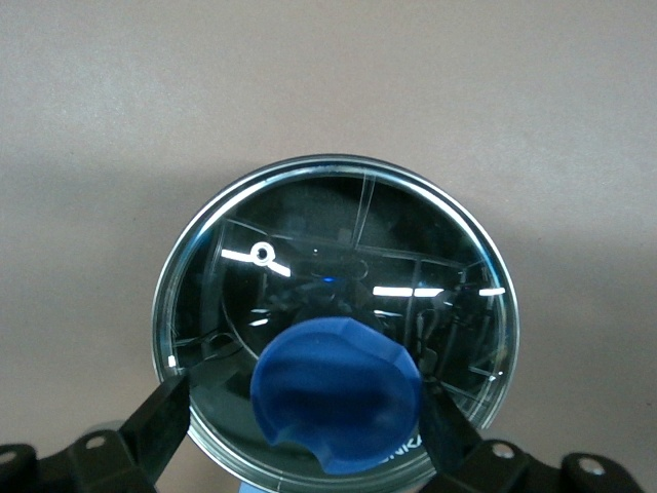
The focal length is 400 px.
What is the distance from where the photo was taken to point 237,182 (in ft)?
0.58

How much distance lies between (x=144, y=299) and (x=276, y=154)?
135 millimetres

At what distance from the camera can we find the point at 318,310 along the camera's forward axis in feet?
0.66

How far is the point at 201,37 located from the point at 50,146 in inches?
4.75

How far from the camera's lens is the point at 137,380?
0.28 meters

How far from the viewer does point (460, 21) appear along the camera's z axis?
239mm

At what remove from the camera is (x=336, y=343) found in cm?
13.9

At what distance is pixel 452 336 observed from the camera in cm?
19.6

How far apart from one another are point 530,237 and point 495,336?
0.10 metres

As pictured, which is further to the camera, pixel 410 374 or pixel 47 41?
pixel 47 41

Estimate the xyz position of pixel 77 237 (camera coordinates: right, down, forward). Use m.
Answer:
(-0.171, -0.009, 0.266)

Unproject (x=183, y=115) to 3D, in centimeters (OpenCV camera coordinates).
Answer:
(-9.4, -8.6, 25.1)

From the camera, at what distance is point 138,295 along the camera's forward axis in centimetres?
27.2

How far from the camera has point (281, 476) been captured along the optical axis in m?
0.20

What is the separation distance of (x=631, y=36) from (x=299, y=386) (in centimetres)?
28.1

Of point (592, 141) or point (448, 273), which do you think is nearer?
point (448, 273)

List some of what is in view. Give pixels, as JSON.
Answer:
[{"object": "glass lid", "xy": [339, 267]}]

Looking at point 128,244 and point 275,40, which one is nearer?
point 275,40
